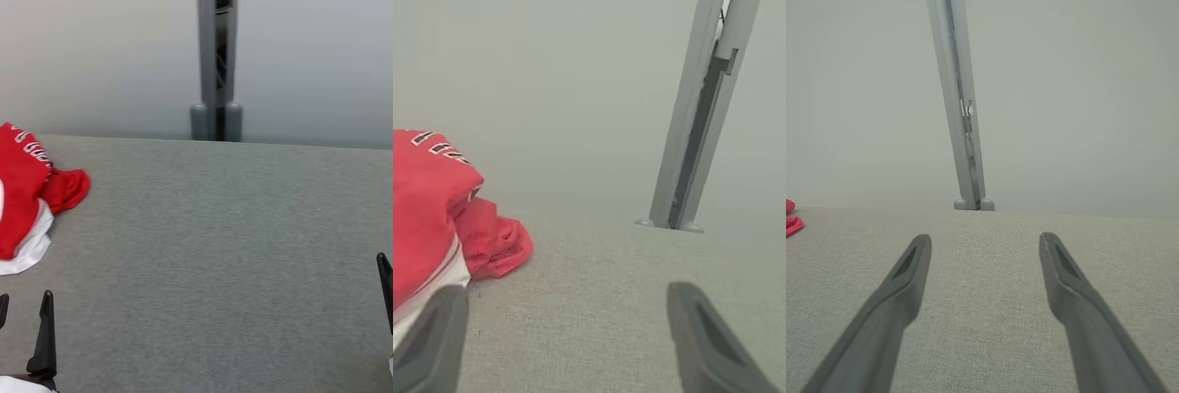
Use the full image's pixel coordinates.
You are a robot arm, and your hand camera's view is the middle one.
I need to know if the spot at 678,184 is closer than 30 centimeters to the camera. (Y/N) N
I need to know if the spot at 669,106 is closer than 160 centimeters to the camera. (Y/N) Y
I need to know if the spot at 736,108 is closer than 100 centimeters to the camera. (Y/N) Y
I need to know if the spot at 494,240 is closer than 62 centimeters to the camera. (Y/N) Y
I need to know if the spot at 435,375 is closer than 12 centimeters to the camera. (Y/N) Y
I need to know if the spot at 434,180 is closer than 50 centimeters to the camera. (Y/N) Y
